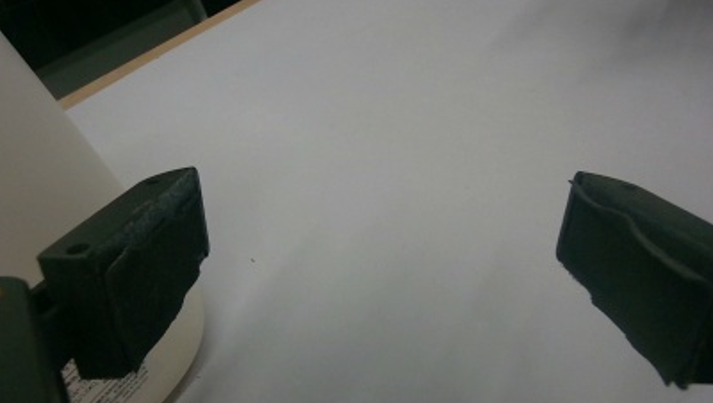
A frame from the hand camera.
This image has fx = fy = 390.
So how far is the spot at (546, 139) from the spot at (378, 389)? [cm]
15.1
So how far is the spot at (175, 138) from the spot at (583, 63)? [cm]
28.0
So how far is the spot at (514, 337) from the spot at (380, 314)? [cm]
4.9
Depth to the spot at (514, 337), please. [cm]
13.6
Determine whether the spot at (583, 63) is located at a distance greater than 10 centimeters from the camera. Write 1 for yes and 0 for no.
1
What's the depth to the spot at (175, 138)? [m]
0.277
